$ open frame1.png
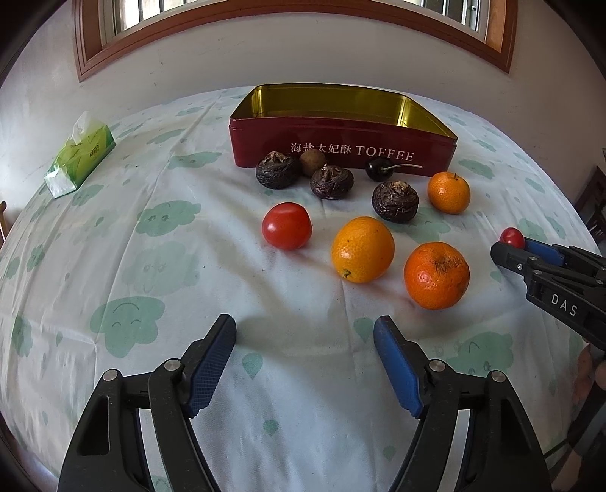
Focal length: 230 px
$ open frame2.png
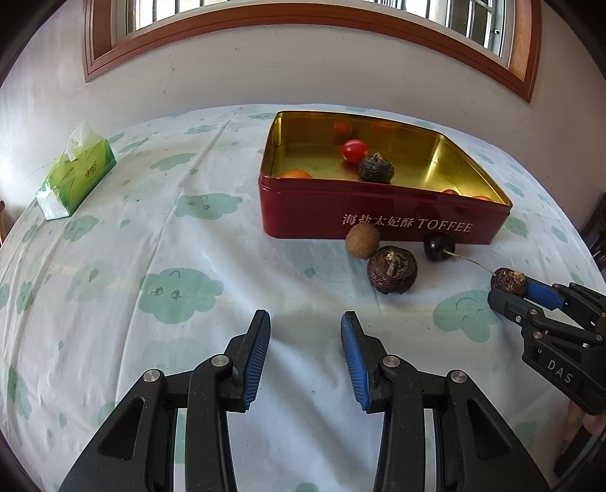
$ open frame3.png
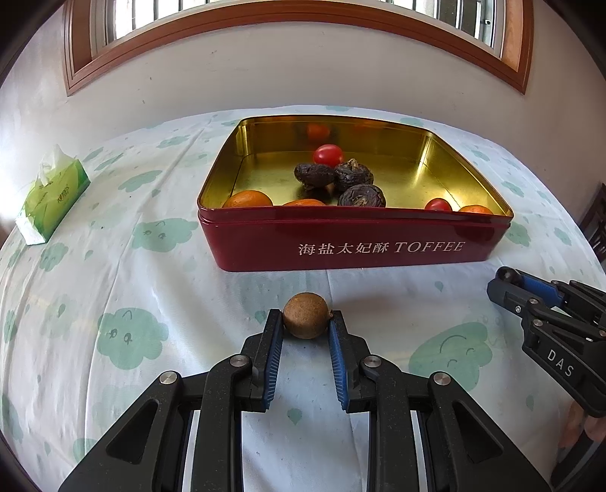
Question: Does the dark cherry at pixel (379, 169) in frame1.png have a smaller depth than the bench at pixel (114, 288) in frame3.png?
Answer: no

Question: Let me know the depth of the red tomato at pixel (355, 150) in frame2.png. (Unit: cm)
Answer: around 24.5 cm

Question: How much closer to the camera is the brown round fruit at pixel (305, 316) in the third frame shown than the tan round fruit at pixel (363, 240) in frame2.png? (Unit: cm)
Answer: 4.3 cm

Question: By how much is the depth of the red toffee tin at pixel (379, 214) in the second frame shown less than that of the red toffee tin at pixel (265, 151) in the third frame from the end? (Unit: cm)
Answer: 3.7 cm

